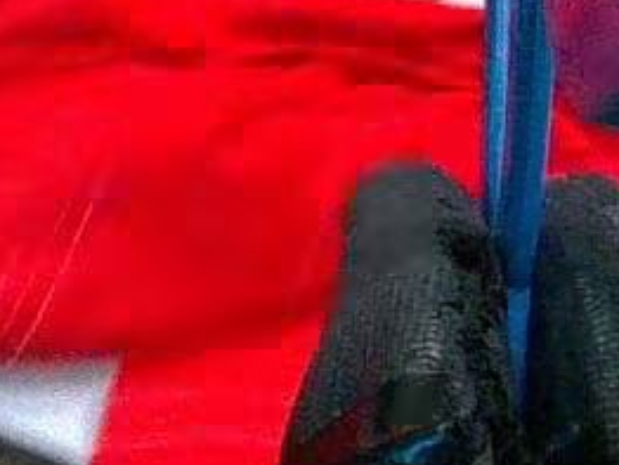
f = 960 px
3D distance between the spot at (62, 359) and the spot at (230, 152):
87 mm
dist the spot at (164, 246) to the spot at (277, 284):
39 mm
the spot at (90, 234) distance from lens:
315 mm
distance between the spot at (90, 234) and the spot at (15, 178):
31 mm
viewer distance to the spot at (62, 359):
317 mm
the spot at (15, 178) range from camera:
318 mm
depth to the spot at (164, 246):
319 mm
